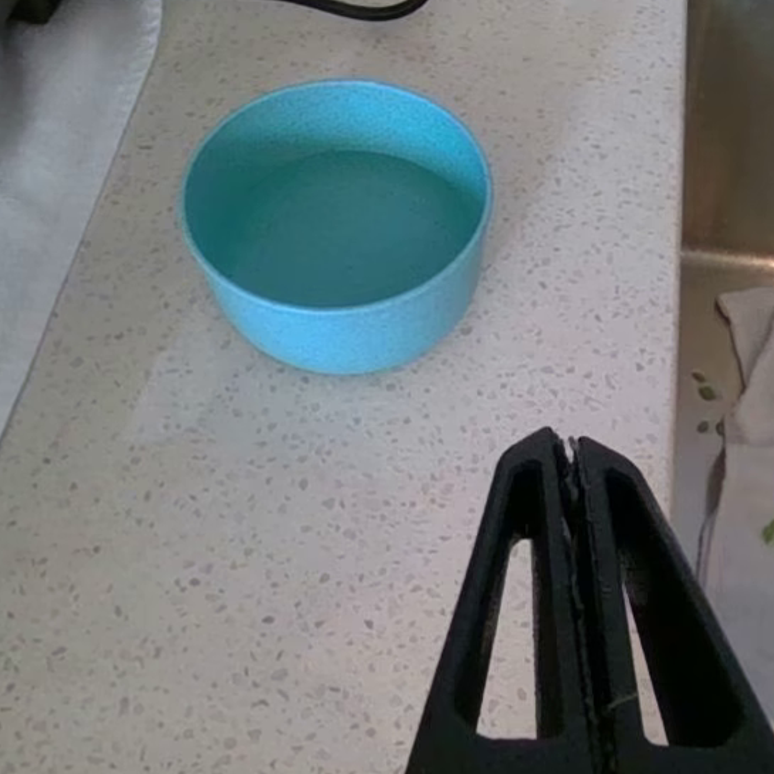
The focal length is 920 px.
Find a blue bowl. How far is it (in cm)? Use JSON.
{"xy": [335, 193], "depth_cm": 37.9}
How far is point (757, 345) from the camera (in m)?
0.664
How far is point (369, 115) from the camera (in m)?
0.361
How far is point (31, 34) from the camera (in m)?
0.420
